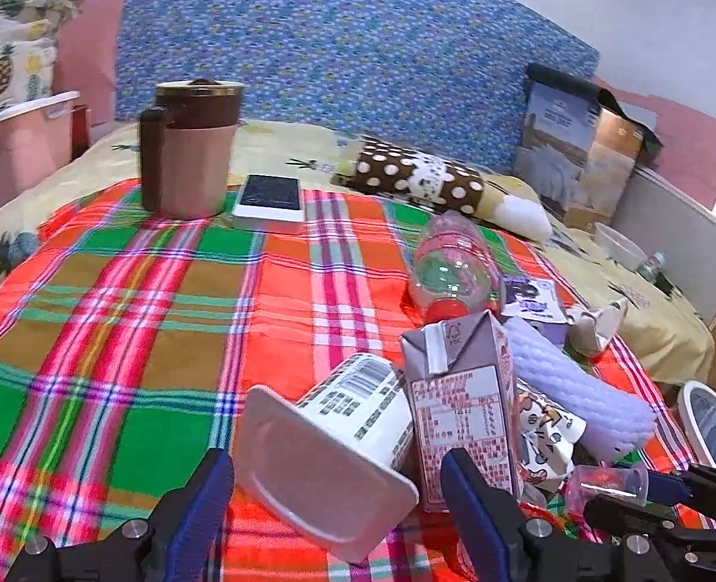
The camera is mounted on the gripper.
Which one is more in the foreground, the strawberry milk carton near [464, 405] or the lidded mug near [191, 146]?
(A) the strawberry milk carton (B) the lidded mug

A

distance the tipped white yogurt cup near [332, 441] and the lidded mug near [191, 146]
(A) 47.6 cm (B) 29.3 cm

B

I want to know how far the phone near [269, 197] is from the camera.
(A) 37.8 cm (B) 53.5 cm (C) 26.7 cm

A

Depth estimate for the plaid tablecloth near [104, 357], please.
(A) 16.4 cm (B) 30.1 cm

A

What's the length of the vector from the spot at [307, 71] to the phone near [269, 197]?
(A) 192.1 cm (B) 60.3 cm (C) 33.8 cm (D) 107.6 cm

D

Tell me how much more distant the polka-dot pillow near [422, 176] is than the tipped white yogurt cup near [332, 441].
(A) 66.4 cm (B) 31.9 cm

A

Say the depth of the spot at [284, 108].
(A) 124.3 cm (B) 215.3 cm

A

